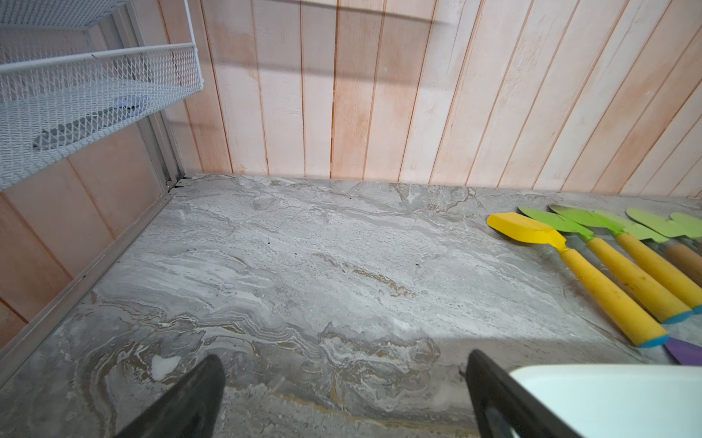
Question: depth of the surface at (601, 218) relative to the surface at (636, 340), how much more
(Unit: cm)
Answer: 12.1 centimetres

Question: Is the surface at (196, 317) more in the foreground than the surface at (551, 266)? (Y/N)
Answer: Y

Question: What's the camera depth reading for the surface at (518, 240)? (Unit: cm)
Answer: 31.8 centimetres

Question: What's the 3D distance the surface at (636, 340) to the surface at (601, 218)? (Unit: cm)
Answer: 18.6 centimetres

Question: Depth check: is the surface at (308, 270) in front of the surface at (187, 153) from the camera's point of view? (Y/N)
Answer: Y

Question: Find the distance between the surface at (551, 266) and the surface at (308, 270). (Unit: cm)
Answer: 29.6 centimetres

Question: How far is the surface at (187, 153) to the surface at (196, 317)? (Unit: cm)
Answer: 28.9 centimetres

